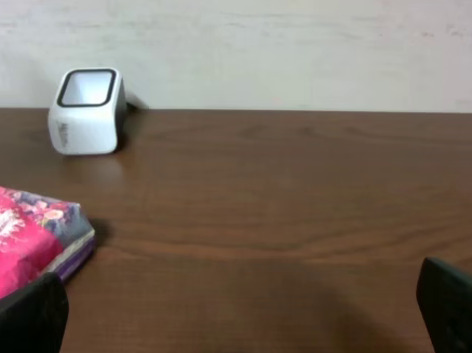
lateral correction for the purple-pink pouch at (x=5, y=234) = left
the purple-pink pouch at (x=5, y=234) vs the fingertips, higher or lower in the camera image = higher
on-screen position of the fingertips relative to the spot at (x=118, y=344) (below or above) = above
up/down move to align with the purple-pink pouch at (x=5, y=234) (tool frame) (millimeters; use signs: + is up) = -82
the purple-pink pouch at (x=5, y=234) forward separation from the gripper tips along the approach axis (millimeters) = 144
